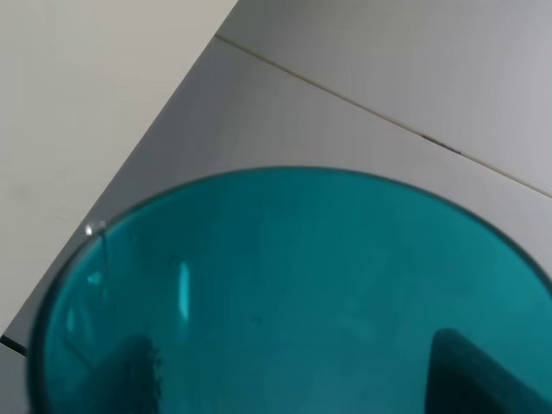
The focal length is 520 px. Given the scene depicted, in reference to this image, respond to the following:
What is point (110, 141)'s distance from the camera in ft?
1.125

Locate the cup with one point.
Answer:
(293,302)

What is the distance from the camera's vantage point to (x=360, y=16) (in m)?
0.553

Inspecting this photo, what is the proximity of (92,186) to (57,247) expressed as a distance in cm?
4.5

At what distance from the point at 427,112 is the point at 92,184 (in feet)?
1.085

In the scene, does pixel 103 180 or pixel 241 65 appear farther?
pixel 241 65

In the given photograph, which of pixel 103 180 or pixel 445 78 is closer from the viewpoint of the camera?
pixel 103 180

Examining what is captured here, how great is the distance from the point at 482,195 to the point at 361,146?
0.400ft

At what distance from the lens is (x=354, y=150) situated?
513 millimetres

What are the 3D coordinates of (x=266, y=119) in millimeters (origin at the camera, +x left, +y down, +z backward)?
(12, -88, -522)

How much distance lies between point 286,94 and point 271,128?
0.039 meters

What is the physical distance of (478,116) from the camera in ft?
1.708

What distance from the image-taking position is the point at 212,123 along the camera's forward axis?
20.51 inches

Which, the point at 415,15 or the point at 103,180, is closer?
the point at 103,180

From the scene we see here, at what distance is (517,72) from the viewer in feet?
1.751

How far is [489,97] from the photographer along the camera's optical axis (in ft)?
1.727

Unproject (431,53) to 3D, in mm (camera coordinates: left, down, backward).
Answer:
(-156, -158, -540)

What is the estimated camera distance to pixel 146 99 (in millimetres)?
359
